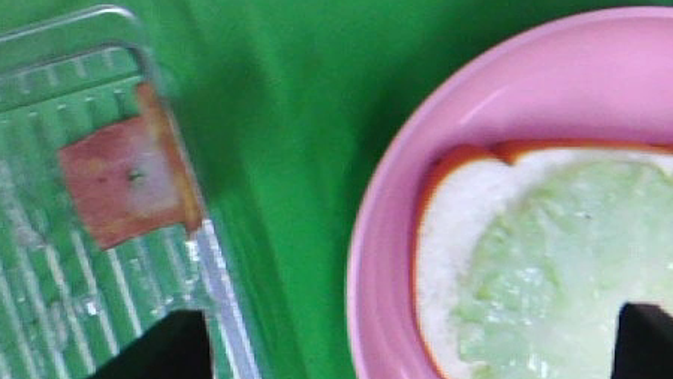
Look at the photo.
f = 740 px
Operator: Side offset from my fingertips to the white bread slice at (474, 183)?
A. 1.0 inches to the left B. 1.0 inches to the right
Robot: B
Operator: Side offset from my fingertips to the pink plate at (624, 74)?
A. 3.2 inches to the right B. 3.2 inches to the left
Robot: A
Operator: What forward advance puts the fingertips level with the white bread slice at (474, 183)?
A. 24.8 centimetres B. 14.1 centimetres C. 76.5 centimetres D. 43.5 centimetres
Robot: B
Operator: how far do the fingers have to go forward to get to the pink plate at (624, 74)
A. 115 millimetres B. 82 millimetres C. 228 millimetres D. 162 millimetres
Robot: D
